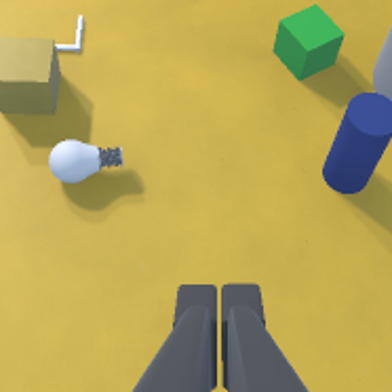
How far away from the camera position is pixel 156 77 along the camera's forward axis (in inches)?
17.53

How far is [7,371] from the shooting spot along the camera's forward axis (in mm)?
350

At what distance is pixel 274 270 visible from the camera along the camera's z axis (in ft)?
1.256

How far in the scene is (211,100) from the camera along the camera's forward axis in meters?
0.438

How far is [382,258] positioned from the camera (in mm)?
390

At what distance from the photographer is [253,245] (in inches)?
15.35

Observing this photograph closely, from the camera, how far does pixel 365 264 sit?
1.271 feet
